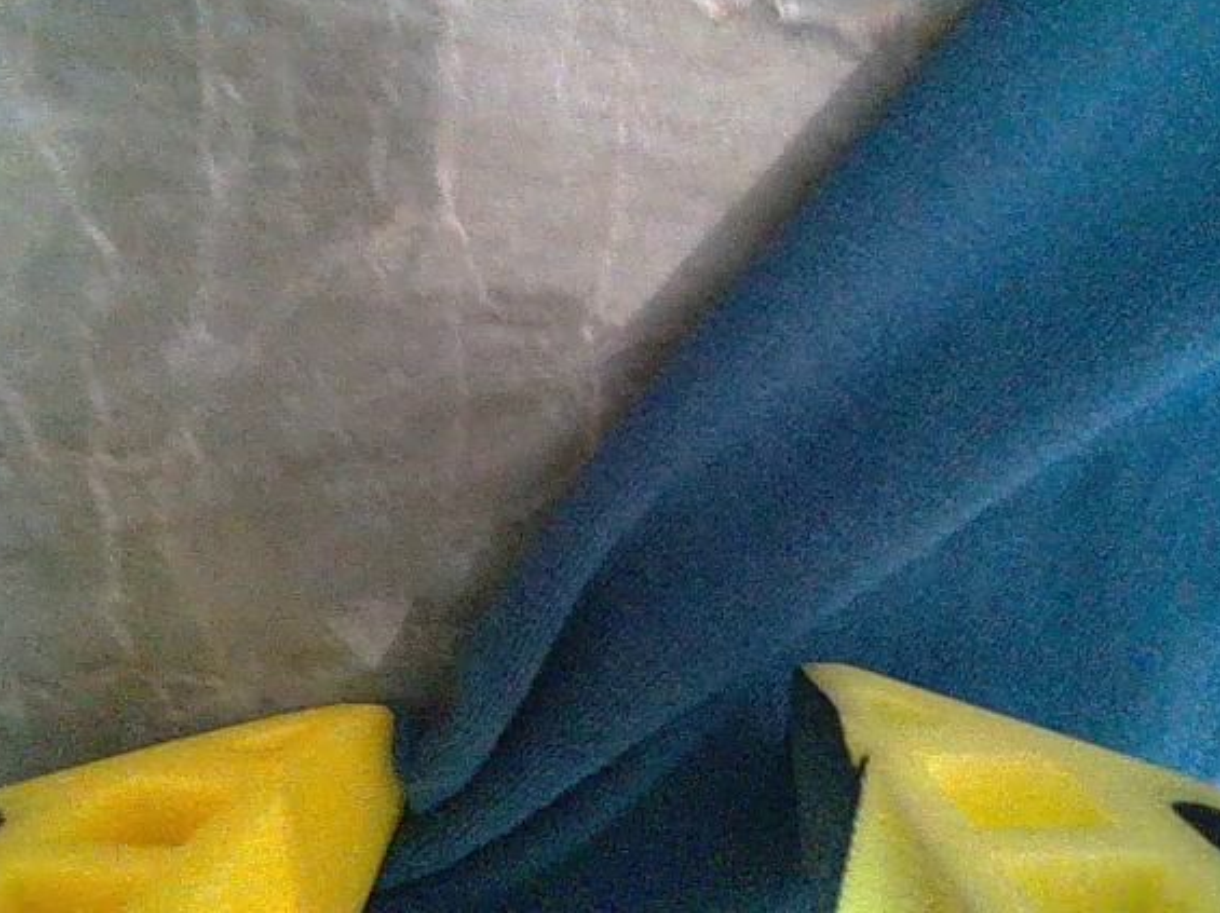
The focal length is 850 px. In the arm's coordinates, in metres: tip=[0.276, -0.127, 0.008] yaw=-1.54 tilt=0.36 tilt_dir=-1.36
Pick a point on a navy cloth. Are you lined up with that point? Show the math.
Navy cloth: at (953, 454)
Where the gripper would land: (576, 711)
Gap right in the image ≈ 0.036 m
Gap up in the image ≈ 0.030 m
Image right, in the arm's axes = (cos(yaw), sin(yaw)) = (cos(-1.54), sin(-1.54)) = (0.031, -1.000)
Image up, in the arm's axes = (-sin(yaw), cos(yaw)) = (1.000, 0.031)
Move = gap right × image right + gap up × image up = 0.036 × (0.031, -1.000) + 0.030 × (1.000, 0.031) = (0.031, -0.035) m
Target = tip + move = (0.276, -0.127) + (0.031, -0.035) = (0.307, -0.162) m
Length of the move = √(0.031² + (-0.035)²) = 0.047 m
Lined up (within 0.02 m)? 0.047 ≥ 0.02, so no
